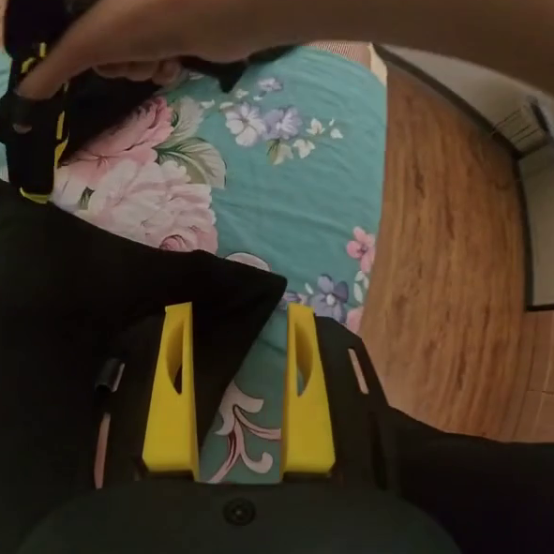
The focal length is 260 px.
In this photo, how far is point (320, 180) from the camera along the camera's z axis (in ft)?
0.722

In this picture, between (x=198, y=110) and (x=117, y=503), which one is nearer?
(x=117, y=503)

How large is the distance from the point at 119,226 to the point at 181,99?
14.4 cm

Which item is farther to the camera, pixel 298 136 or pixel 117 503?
pixel 298 136

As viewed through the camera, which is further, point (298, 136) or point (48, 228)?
point (298, 136)

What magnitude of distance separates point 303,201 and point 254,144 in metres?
0.067

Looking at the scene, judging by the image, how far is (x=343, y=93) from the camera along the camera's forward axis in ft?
0.834

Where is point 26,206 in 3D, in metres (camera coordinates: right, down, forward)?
(-0.207, -0.068, 0.156)

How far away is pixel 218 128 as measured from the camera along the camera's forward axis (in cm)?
21.6

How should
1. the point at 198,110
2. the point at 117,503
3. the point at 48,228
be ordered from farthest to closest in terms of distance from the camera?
1. the point at 198,110
2. the point at 48,228
3. the point at 117,503

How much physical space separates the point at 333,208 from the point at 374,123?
131 millimetres

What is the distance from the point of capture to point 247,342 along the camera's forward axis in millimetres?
172

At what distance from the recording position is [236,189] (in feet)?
0.668

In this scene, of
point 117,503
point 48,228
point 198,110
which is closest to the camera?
point 117,503

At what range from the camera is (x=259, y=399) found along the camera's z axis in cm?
16.9

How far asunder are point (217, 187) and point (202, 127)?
0.069 meters

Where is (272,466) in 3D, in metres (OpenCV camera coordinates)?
(0.000, 0.135, 0.159)

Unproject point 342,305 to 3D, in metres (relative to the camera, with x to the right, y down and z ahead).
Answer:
(0.051, 0.021, 0.199)

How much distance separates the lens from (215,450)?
0.505ft

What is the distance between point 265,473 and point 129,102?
33.2 cm

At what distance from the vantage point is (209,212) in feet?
0.639

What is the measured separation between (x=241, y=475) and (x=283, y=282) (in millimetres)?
144

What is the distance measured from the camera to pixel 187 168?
20.1 centimetres
